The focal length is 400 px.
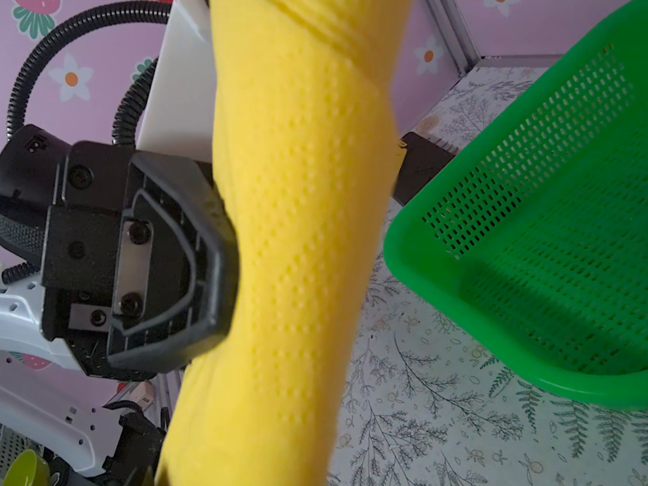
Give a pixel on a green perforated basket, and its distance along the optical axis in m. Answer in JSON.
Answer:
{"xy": [615, 221], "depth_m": 0.463}

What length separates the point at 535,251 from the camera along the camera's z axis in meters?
0.48

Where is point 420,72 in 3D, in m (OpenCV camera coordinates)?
(0.162, -0.290, 0.818)

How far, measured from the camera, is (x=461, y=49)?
2.639ft

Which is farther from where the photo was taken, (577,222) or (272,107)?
(577,222)

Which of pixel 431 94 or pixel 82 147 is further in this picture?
pixel 431 94

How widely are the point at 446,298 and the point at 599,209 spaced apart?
0.20m

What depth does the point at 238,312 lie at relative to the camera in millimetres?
61

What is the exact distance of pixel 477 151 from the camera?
1.612 ft

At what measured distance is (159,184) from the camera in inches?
3.85

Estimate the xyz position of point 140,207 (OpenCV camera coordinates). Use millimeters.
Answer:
(-54, -10, 111)

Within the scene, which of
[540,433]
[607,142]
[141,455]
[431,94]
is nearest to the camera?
[540,433]

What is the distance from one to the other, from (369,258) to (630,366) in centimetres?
39.9

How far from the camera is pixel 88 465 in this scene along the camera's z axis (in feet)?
1.25

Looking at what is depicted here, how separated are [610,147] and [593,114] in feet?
0.12

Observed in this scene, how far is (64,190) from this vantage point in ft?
0.38

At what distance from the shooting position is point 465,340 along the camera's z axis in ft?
1.52

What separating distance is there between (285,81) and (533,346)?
0.43m
